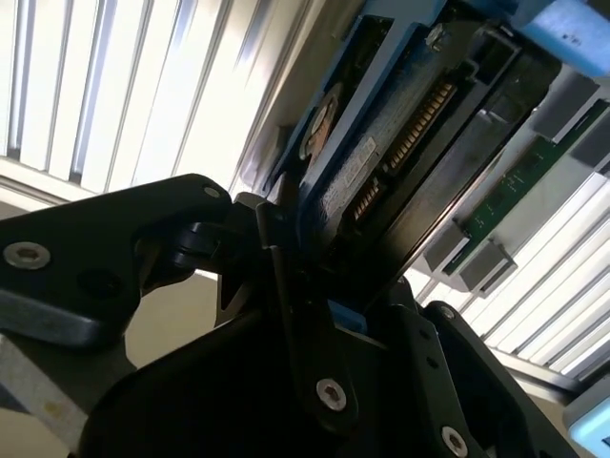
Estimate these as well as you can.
**Question:** What's the distance to the point at <343, 70> from the camera position, in centimetres? Digits only.
**Answer:** 16.2

**Question:** how far is it the point at <522, 302> to the point at <14, 123>
Give it in centimetres. Digits only.
**Answer:** 40.4

**Question:** Check: the point at <72, 262> nearer than 2.8 cm to camera?
**Answer:** No

